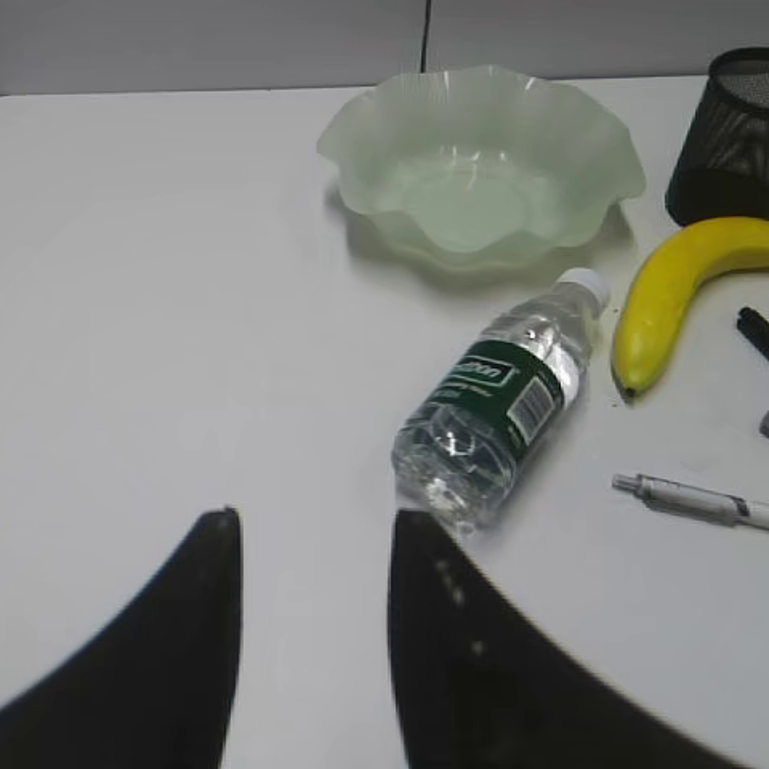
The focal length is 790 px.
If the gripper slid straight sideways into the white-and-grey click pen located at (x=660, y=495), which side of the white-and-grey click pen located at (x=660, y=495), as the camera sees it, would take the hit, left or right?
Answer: left
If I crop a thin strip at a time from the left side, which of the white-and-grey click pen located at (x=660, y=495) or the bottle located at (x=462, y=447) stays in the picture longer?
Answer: the white-and-grey click pen
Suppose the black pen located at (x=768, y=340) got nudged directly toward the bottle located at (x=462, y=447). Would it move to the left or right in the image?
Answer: left
